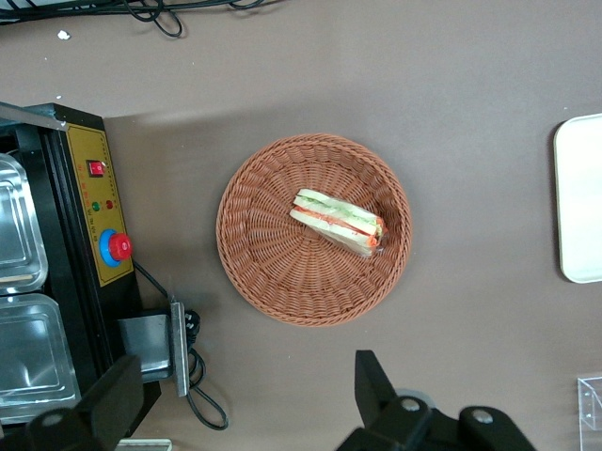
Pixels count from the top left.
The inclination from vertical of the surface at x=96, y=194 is 2°.
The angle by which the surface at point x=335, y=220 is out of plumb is 45°.
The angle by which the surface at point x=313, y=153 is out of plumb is 33°.
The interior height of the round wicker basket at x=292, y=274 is 1.7 inches.
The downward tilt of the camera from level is 82°.
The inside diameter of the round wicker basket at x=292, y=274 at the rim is 10.8 inches.
